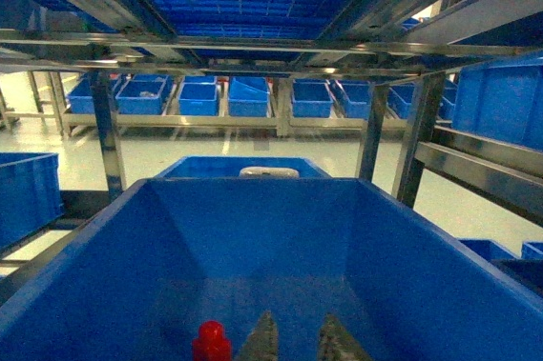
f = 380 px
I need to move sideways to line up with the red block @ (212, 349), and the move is 64 mm to the left.
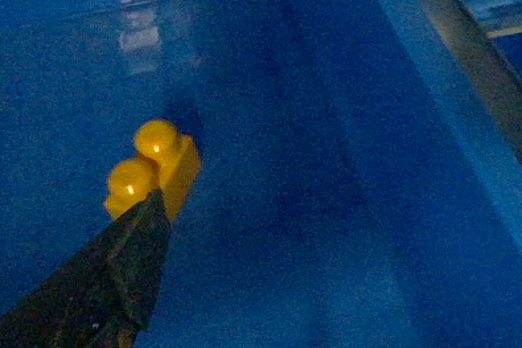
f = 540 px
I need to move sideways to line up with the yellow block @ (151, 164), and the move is 123 mm to the left.
